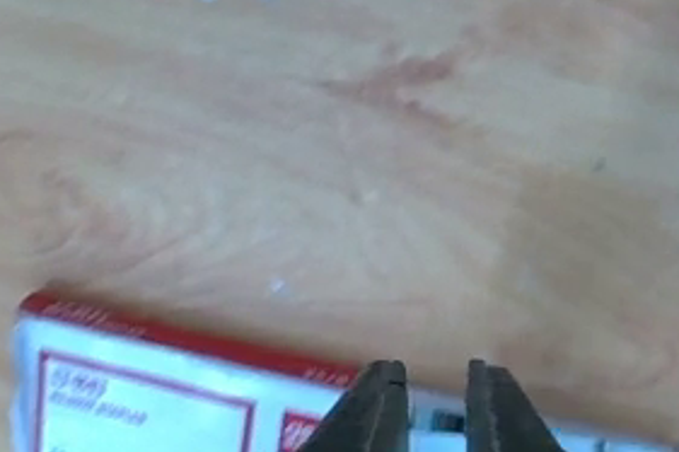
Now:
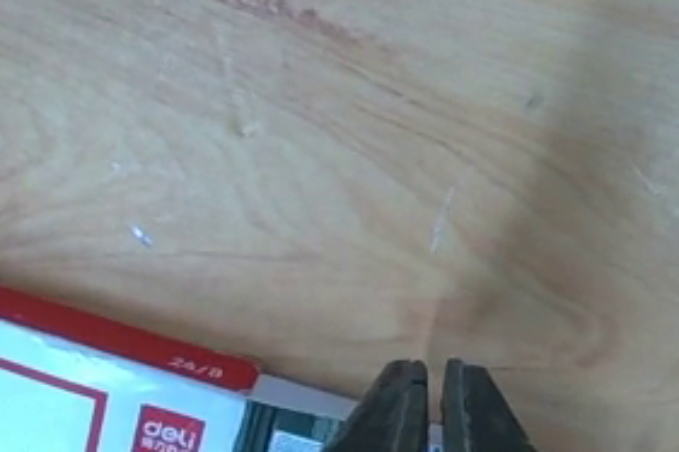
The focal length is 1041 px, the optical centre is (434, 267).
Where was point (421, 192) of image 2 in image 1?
[508, 244]
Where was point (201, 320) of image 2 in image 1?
[330, 355]
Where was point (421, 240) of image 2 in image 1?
[509, 283]
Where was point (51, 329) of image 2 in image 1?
[211, 366]
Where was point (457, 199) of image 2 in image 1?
[538, 248]
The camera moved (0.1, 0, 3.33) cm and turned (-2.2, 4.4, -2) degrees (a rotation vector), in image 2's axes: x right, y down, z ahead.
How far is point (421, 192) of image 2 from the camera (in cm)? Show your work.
Same point in image 1: (508, 244)
Lens distortion: small
Without the rotation = (508, 244) rotated by (2.2, -4.4, 2) degrees = (429, 205)
Disparity in y = 205 − 192 = 13 px
Pixels from centre = 205 − 267 = -62 px
Depth = (focal length × move down − pixels from centre × move ahead) ÷ disparity = (1041 × 0 − (-62) × 3.33) ÷ 13 = (0 − (-206.46)) ÷ 13 = 206.46 ÷ 13 = 15.9 cm
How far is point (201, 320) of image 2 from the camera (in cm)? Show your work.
Same point in image 1: (330, 355)
Lens distortion: small
Without the rotation = (330, 355) rotated by (2.2, -4.4, 2) degrees = (246, 310)
Disparity in x = 246 − 201 = 45 px
Pixels from centre = 246 − 434 = -188 px
Depth = (focal length × move right − pixels from centre × move ahead) ÷ disparity = (1041 × 0.1 − (-188) × 3.33) ÷ 45 = (104.1 − (-626.04)) ÷ 45 = 730.14 ÷ 45 = 16.2 cm
